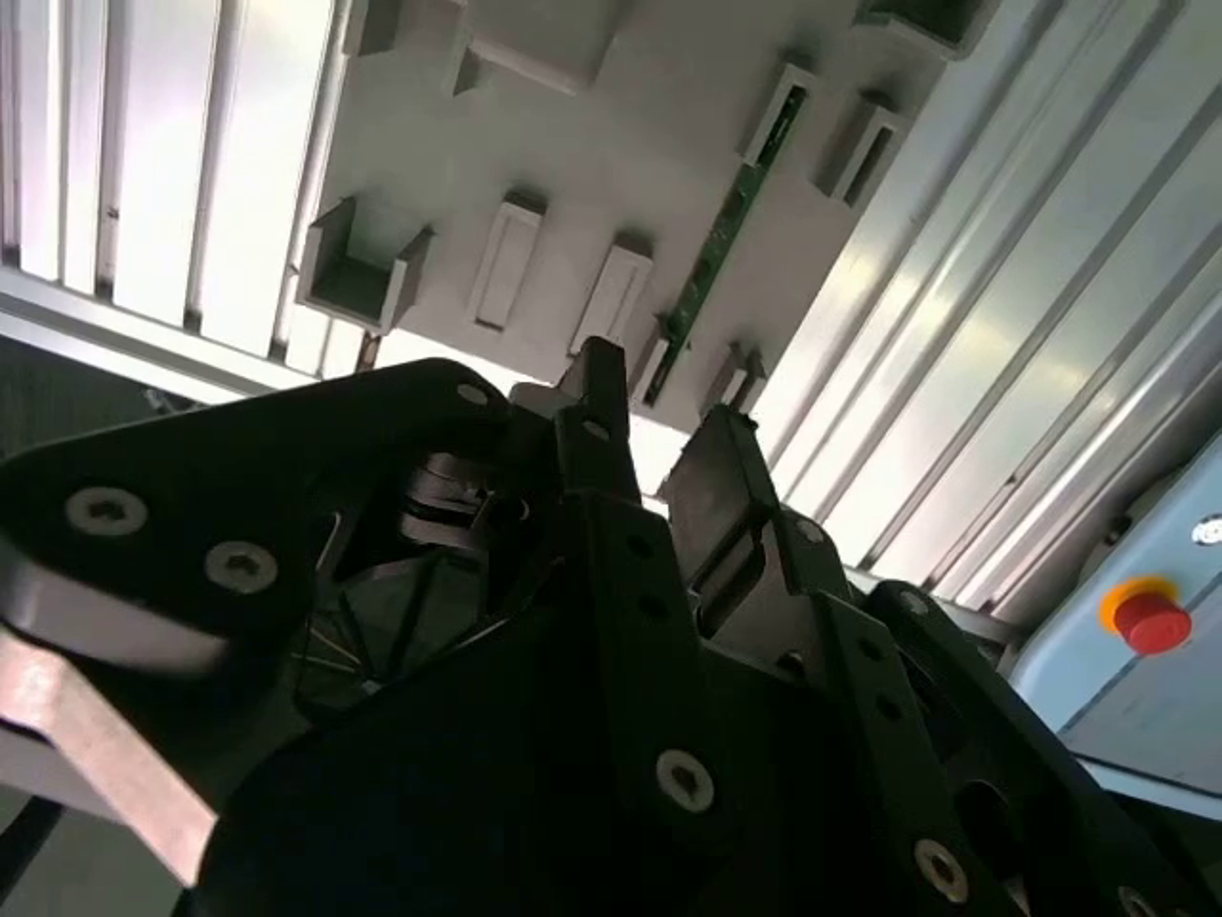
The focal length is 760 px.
Judging by the image, how wide do you think the red button is? In cm, please. Digits only.
3.1
Estimate depth: the red button. In cm, please. Digits only.
34.9
